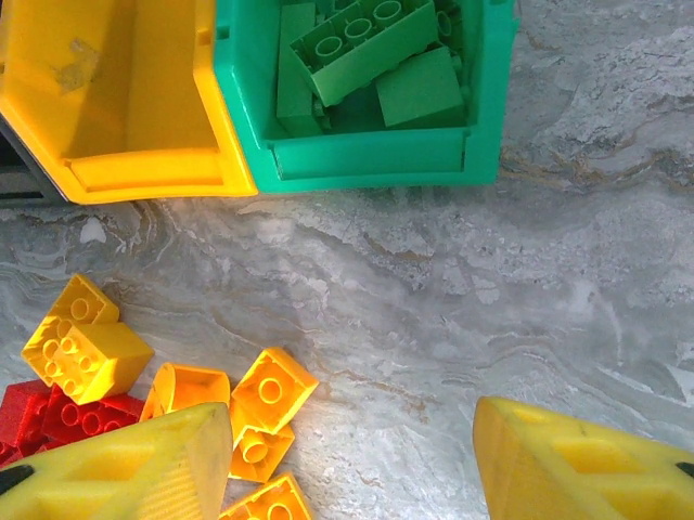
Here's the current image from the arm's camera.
To line up with the orange-yellow bin located at (x=152, y=174), the gripper must shift left.
The gripper's remaining advance to be level with the green bin located at (x=370, y=168) is 135 millimetres.
For the fingertips to be even with the orange-yellow bin located at (x=152, y=174), the arm must advance 160 millimetres.
